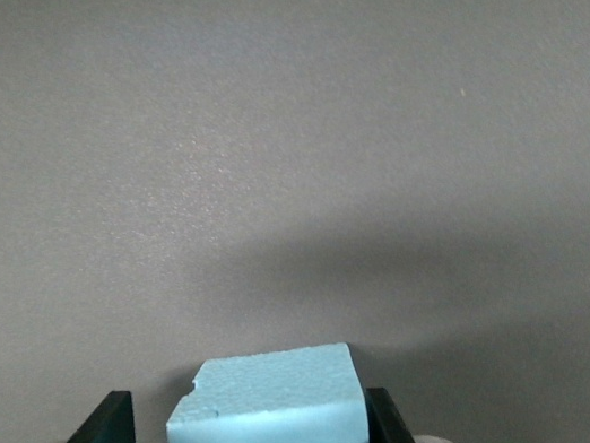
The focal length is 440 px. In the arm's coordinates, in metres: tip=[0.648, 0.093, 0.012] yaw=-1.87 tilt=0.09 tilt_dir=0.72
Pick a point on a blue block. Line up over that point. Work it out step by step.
Blue block: pixel (272, 437)
Where the gripper would land: (250, 421)
Gap right in the image ≈ 0.011 m
Gap up in the image ≈ 0.014 m, after correcting for the viewing angle (in raw pixels, the point is below the landing spot)
Image right, in the arm's axes = (cos(yaw), sin(yaw)) = (cos(-1.87), sin(-1.87)) = (-0.295, -0.956)
Image up, in the arm's axes = (-sin(yaw), cos(yaw)) = (0.956, -0.295)
Move = gap right × image right + gap up × image up = 0.011 × (-0.295, -0.956) + 0.014 × (0.956, -0.295) = (0.010, -0.015) m
Target = tip + move = (0.648, 0.093) + (0.010, -0.015) = (0.658, 0.078) m
Length of the move = √(0.010² + (-0.015)²) = 0.018 m
Lined up to begin with (within 0.02 m)? 0.018 < 0.02, so yes
